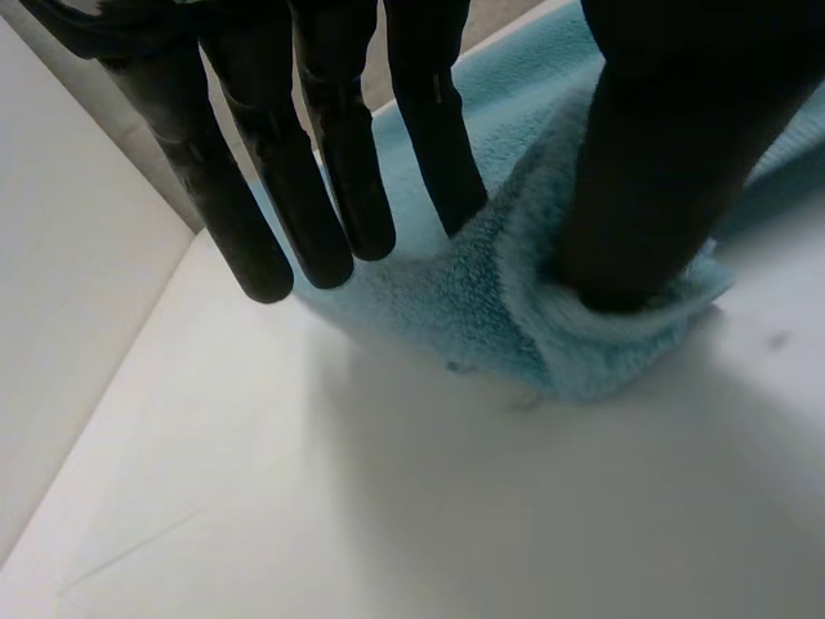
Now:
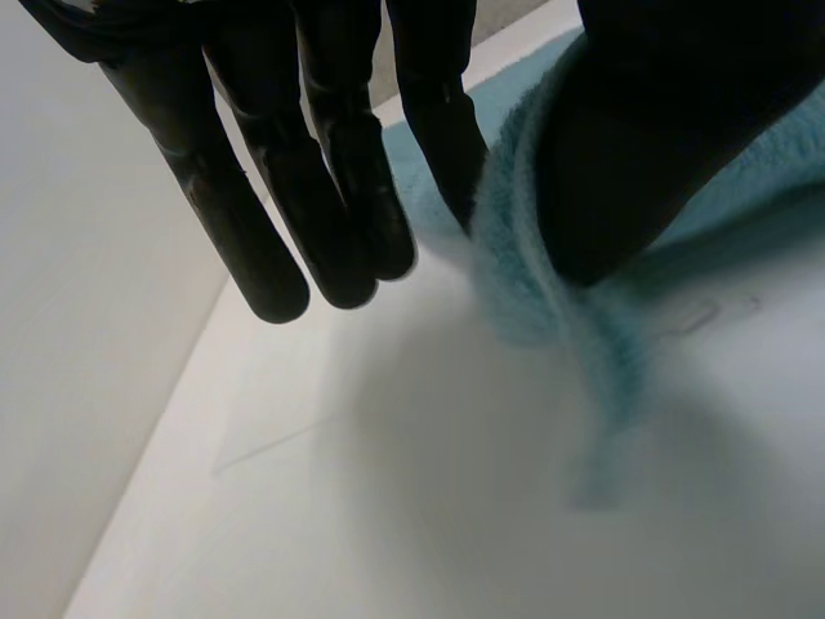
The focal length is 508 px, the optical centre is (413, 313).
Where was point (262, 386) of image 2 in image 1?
[135, 478]
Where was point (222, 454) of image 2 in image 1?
[79, 565]
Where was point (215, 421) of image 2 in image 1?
[82, 523]
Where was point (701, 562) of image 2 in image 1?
out of view
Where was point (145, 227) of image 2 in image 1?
[25, 305]
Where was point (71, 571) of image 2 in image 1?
out of view
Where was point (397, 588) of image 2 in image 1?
out of view
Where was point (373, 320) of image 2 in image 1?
[252, 397]
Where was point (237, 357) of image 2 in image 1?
[119, 444]
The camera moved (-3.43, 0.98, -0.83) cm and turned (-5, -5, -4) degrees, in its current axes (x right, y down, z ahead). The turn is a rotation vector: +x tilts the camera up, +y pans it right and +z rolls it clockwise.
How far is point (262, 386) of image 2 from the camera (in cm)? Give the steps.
Match in image 1: (135, 478)
Lens distortion: small
With the camera's turn undone = (135, 478) rotated by (5, 5, 4) degrees = (187, 408)
Parallax in x = 187 - 262 = -75 px
Pixels from centre = 187 - 413 = -226 px
Depth = (focal length · move right - pixels from centre · move ahead) / parallax = (508 · (-3.43) - (-226) · (-0.83)) / (-75) = (-1742.44 - 187.58) / (-75) = -1930.02 / (-75) = 25.7 cm
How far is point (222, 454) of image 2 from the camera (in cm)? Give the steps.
Match in image 1: (79, 565)
Lens distortion: small
With the camera's turn undone = (79, 565) rotated by (5, 5, 4) degrees = (136, 481)
Parallax in x = 136 - 222 = -86 px
Pixels from centre = 136 - 413 = -277 px
Depth = (focal length · move right - pixels from centre · move ahead) / parallax = (508 · (-3.43) - (-277) · (-0.83)) / (-86) = (-1742.44 - 229.91) / (-86) = -1972.35 / (-86) = 22.9 cm
